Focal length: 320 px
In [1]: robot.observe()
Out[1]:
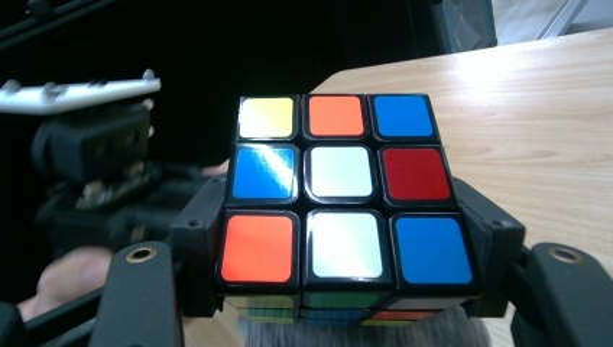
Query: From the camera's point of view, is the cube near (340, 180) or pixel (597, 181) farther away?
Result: I think pixel (597, 181).
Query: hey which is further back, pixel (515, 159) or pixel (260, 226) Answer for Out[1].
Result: I think pixel (515, 159).
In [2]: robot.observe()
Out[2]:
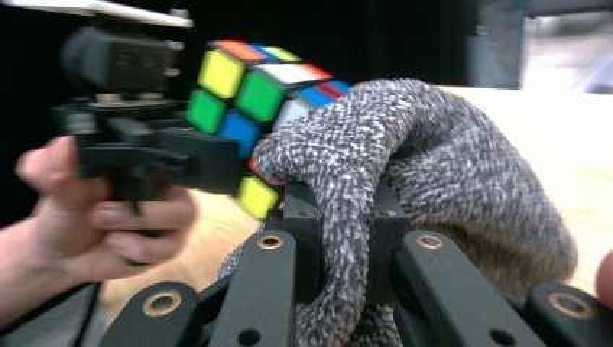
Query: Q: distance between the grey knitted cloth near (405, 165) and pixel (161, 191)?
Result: I get 17.0cm.
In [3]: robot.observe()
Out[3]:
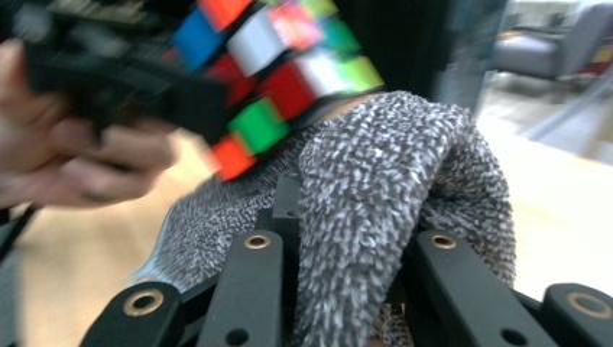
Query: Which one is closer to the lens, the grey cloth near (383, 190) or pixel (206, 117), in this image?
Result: The grey cloth near (383, 190) is in front.
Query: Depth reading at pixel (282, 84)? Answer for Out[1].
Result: 136.8cm or so.
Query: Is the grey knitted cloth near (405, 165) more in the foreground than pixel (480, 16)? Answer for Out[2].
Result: yes
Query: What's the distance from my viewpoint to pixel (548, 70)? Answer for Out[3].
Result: Looks like 246.6cm.
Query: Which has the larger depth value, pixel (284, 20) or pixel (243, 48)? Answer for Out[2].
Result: Pixel (284, 20) is farther.
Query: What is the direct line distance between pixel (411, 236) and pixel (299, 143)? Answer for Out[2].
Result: About 3.8cm.
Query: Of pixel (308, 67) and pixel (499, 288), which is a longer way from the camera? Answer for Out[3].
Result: The more distant is pixel (308, 67).
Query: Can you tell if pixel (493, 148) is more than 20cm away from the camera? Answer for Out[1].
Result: yes
